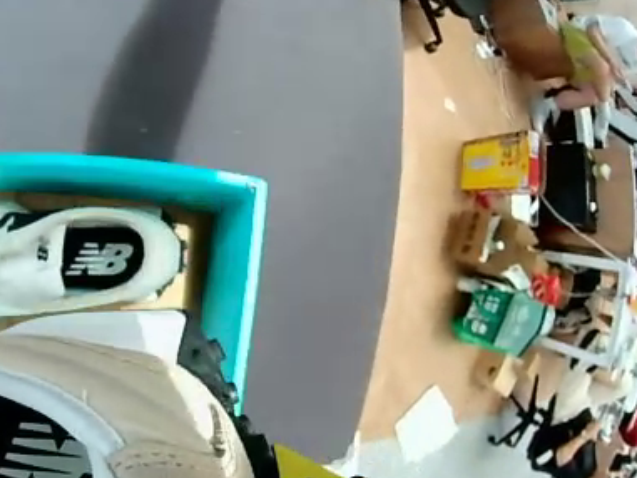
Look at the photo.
range the surface at (545,301) to the surface at (263,198): 1866 mm
camera depth of the surface at (545,301): 1583 mm
spatial distance the surface at (380,77) to the surface at (420,30): 1498 mm
the surface at (420,30) distance to camera: 1584 mm
Distance (the surface at (368,129), the surface at (69,169)): 361 mm
